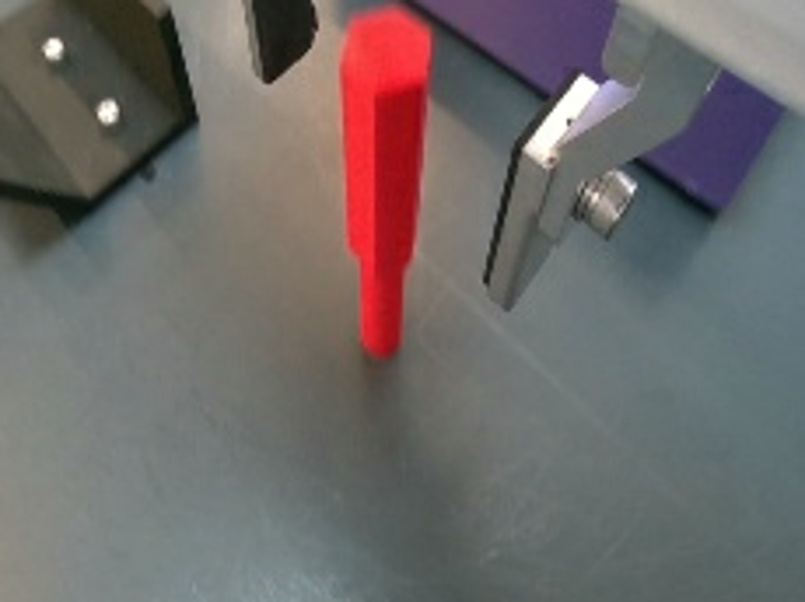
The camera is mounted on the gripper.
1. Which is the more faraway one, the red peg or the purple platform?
purple platform
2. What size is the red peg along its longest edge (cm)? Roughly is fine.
10
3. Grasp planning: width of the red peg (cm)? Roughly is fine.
2
